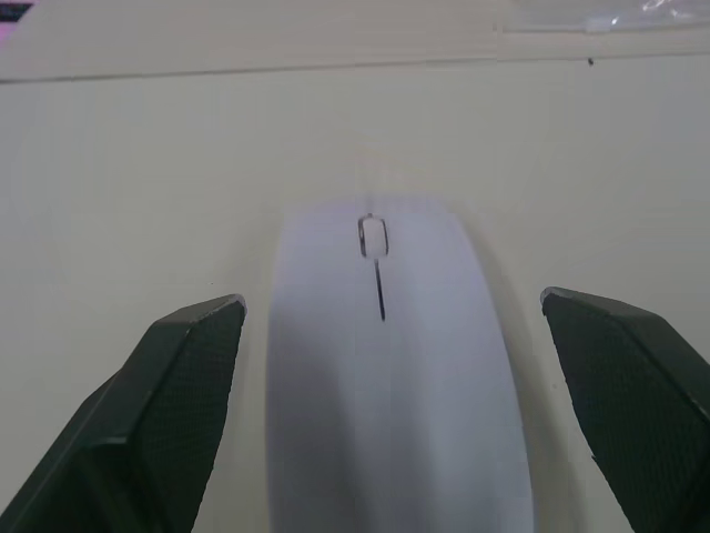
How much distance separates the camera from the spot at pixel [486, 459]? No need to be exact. 3 inches
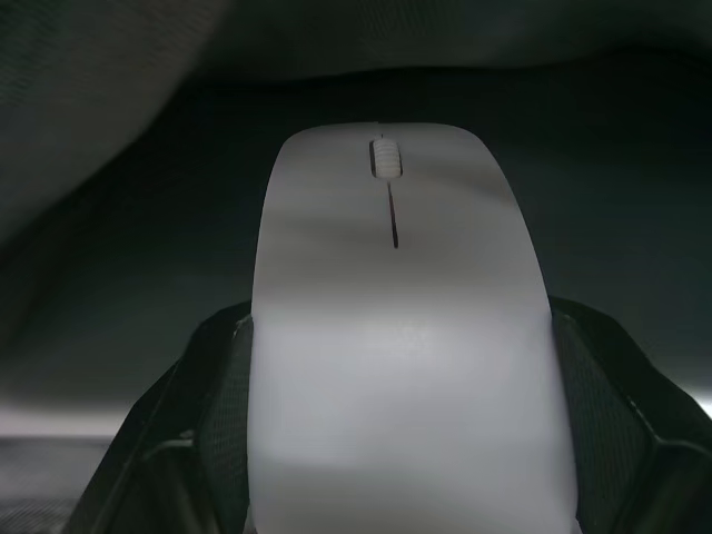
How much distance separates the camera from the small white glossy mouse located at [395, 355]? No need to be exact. 3 inches
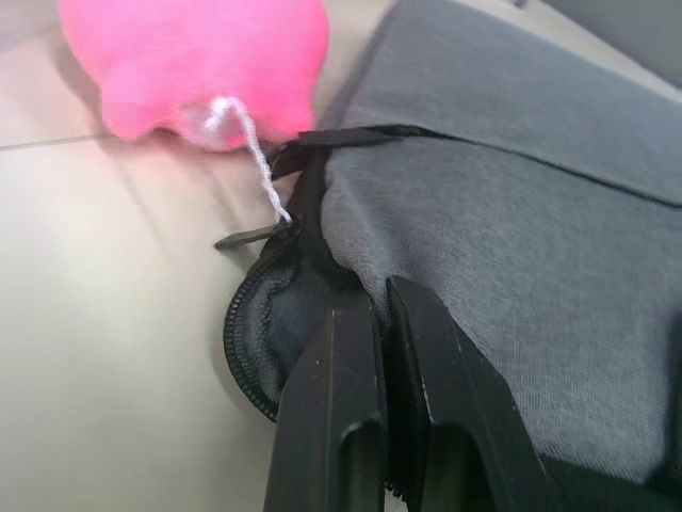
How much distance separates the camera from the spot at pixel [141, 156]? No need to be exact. 6 inches
